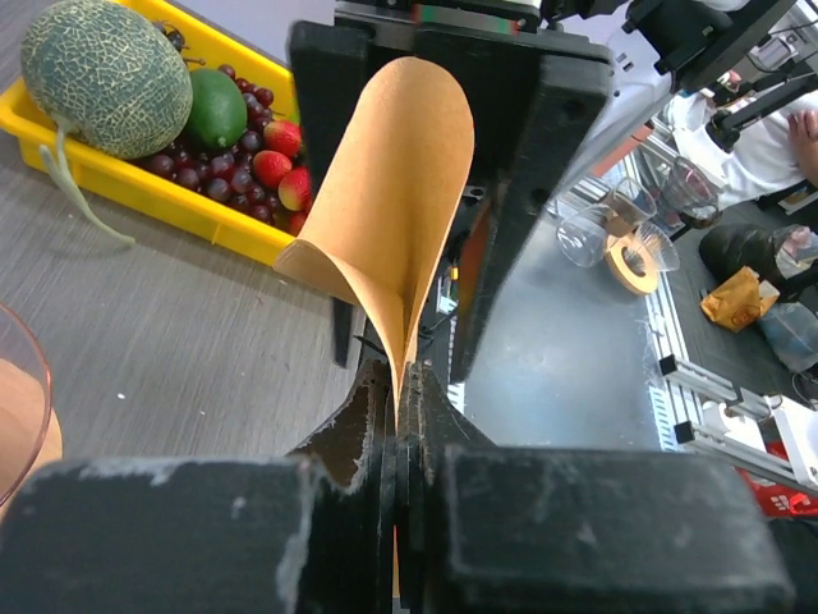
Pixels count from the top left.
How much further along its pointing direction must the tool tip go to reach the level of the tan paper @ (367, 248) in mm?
9 mm
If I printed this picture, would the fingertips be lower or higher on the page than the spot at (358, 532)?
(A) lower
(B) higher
B
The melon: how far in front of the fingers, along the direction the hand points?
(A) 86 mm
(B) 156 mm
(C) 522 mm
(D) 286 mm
D
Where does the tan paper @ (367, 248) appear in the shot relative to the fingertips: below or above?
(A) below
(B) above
B
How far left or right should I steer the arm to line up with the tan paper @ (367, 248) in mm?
left by 7 mm
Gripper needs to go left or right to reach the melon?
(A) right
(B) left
B
